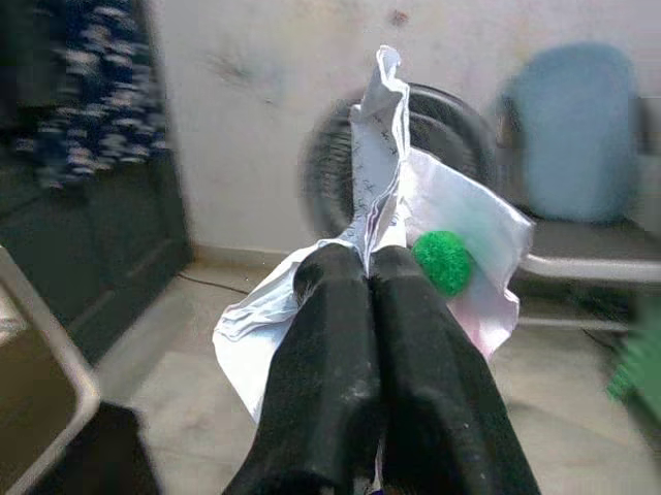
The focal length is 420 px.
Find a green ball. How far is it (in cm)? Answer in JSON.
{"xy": [443, 260], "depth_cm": 11.5}
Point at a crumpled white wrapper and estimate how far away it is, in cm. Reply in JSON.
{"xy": [413, 206], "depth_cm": 12.4}
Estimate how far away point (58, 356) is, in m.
0.417
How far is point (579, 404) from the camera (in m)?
1.020
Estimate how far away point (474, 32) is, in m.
1.114
